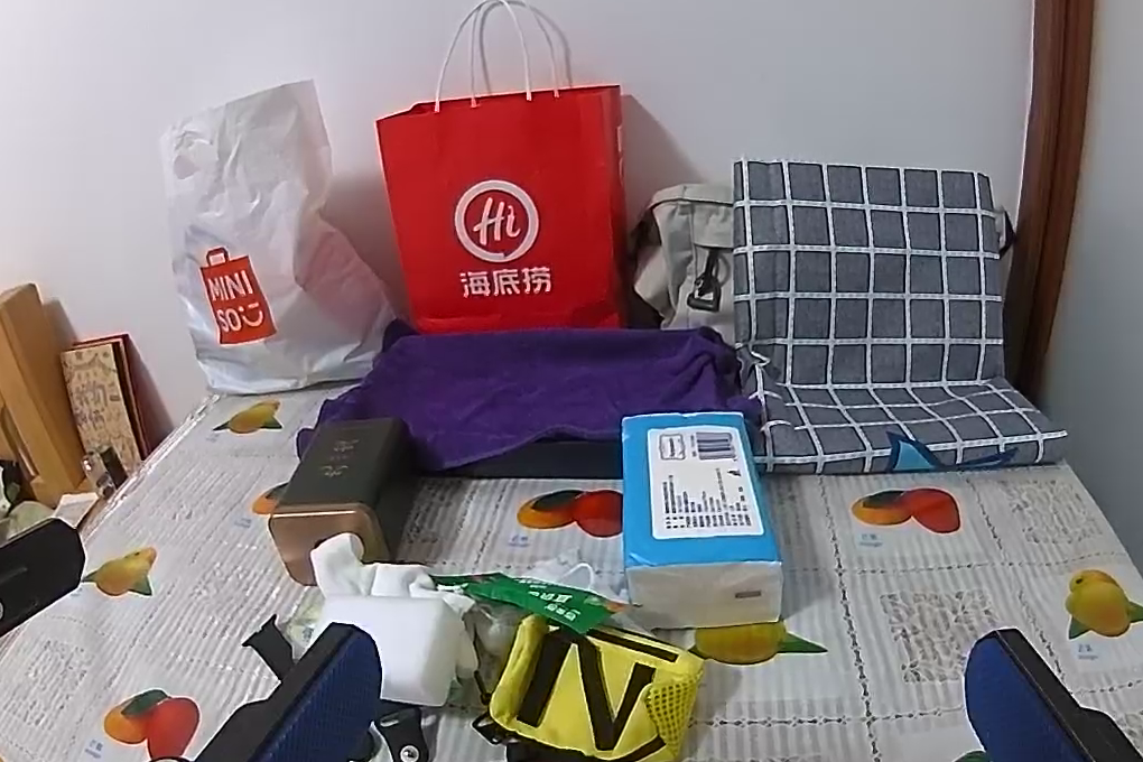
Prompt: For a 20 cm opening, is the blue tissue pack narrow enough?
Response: Yes

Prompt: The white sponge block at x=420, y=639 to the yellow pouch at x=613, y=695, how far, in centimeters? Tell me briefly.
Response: About 10.2 cm, straight-line.

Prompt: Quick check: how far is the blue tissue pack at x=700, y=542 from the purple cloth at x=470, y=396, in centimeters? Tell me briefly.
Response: Around 34.9 cm.

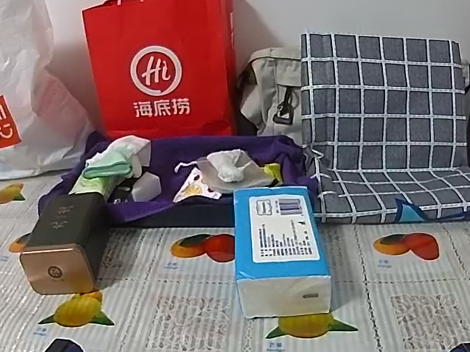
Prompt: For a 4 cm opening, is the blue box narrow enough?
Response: No

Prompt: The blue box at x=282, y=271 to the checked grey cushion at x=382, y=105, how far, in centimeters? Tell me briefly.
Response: About 35.4 cm, straight-line.

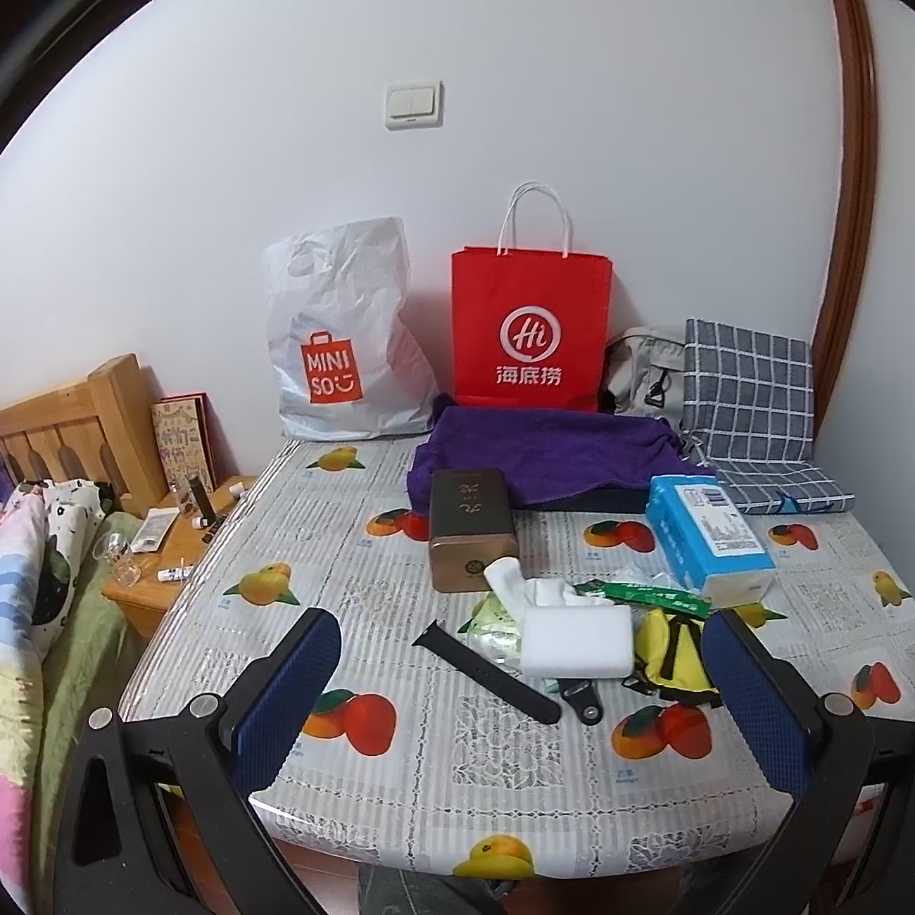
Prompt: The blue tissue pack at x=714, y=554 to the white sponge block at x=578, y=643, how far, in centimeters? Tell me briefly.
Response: About 17.2 cm, straight-line.

